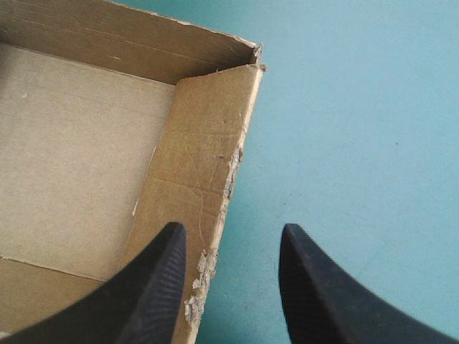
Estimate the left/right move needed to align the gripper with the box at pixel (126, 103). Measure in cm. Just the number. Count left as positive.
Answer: 9
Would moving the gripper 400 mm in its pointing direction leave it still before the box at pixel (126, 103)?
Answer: nope
